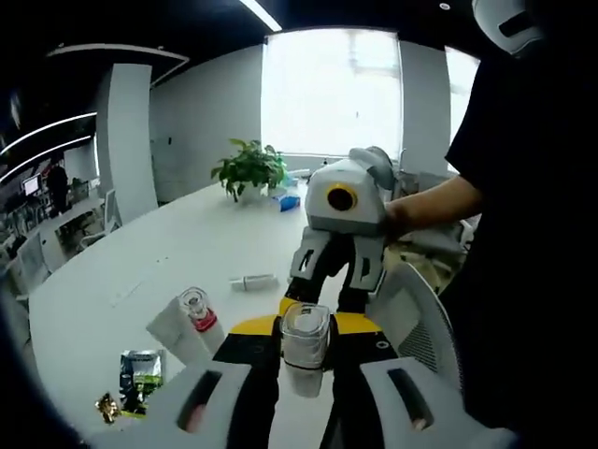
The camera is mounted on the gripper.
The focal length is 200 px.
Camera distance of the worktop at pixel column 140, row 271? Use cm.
47 cm
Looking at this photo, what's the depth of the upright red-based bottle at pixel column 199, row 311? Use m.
0.22 m
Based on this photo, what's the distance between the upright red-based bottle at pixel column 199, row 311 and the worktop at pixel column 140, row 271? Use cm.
46 cm
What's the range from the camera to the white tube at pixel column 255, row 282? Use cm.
46 cm
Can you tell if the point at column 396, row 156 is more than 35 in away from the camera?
yes
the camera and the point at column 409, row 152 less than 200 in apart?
yes
